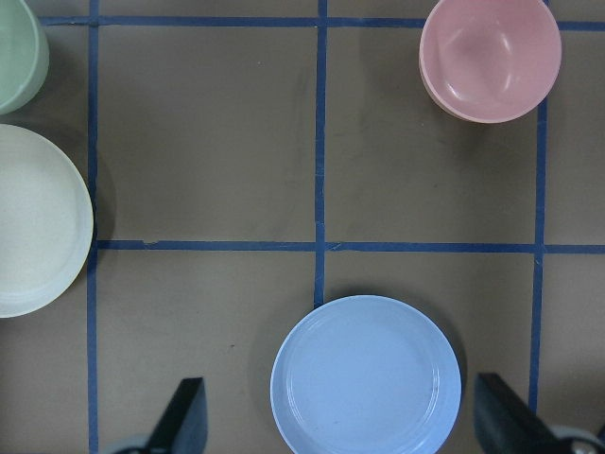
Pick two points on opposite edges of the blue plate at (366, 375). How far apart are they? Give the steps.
Real span: about 19.9 cm
Edge pixels: (271, 374), (460, 374)
Apparent span = 460 - 271 = 189 px
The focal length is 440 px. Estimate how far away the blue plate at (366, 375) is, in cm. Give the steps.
Distance = focal length * real span / apparent span = 440 * 19.9 / 189 = 46.3 cm
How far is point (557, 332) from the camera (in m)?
0.482
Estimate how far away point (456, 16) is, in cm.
44.1
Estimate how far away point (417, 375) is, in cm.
47.9
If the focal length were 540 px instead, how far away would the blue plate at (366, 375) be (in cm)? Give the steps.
Distance = focal length * real span / apparent span = 540 * 19.9 / 189 = 56.9 cm
